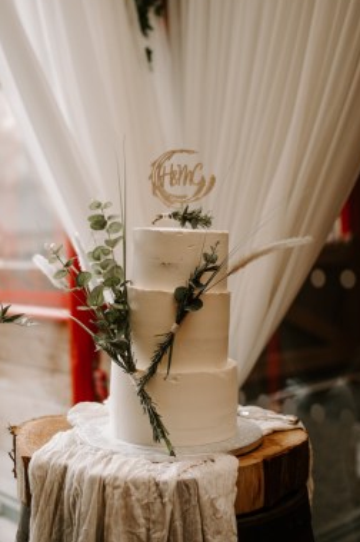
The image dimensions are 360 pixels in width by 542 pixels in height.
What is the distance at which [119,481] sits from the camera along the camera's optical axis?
1.18 metres

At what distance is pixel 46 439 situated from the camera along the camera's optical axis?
148 cm

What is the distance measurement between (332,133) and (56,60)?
890 mm

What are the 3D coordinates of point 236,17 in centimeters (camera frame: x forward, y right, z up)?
(208, 19, 84)

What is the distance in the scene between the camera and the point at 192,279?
52.6 inches

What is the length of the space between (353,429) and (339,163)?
7.06 feet

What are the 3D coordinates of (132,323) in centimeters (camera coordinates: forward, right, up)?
(138, -11, -12)

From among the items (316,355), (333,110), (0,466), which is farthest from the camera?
(316,355)

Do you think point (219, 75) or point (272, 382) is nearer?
point (219, 75)

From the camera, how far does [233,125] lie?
2.06 metres

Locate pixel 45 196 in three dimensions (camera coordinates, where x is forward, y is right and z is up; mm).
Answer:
(2399, -523, 288)

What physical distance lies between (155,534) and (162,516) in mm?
35

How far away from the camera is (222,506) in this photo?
1.19 metres

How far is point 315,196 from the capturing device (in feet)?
6.30

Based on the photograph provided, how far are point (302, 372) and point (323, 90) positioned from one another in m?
2.19

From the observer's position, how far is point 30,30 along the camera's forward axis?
195 centimetres

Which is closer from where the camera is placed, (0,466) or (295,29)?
(295,29)

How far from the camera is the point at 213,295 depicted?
4.50 feet

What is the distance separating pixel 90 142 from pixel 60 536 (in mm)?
1210

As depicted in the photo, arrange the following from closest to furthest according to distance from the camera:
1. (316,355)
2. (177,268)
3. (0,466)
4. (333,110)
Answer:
(177,268), (333,110), (0,466), (316,355)

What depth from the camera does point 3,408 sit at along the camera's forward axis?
2.41 meters

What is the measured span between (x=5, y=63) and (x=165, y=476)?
51.9 inches

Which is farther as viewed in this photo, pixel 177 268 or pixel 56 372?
pixel 56 372
